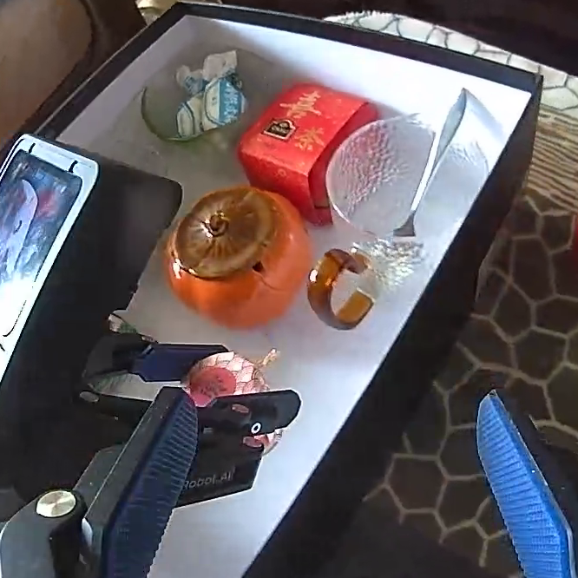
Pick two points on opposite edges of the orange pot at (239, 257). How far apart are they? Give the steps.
True size ≈ 8.3 cm
Edges: (197, 311), (284, 197)
Apparent size = sqrt((284 - 197)^2 + (311 - 197)^2) = 143 px
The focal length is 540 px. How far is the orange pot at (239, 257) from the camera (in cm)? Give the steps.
Distance from the camera = focal length * true size / apparent size = 540 * 8.3 / 143 = 31.3 cm
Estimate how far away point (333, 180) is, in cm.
31.9
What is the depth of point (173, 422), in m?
0.100
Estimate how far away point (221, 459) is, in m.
0.150
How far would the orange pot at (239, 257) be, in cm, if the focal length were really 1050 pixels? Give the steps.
Distance from the camera = focal length * true size / apparent size = 1050 * 8.3 / 143 = 60.9 cm
